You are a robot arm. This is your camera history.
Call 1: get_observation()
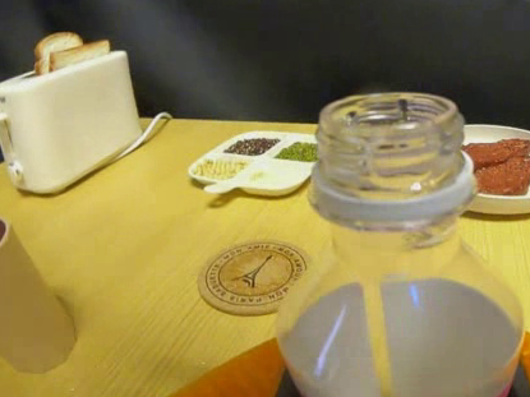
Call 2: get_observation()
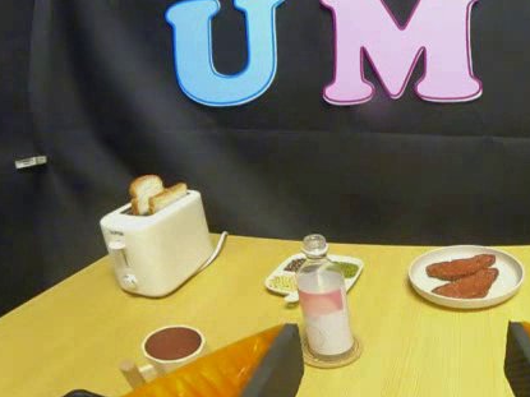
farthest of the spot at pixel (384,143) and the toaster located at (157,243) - The spot at pixel (384,143)
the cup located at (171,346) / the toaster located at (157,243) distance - 292 mm
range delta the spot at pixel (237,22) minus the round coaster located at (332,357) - 430 mm
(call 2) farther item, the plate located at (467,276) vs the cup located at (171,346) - The plate
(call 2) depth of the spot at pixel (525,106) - 773 mm
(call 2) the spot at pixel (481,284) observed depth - 611 mm
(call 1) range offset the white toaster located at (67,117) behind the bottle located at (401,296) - 429 mm
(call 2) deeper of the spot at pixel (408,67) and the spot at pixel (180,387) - The spot at pixel (408,67)
